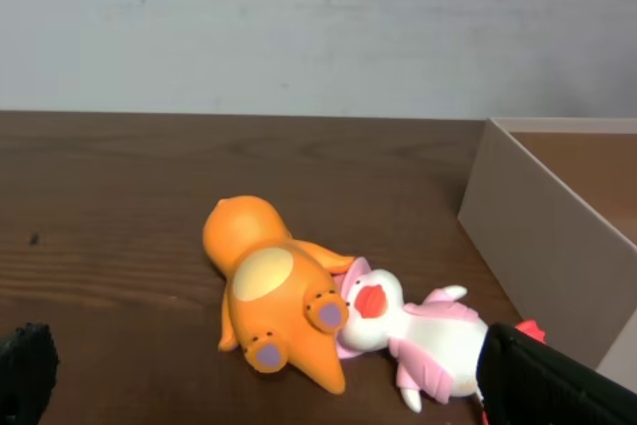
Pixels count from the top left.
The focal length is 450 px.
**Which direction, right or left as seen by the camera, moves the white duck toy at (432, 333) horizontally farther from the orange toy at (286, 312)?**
right

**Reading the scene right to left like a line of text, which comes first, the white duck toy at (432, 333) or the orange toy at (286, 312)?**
the white duck toy

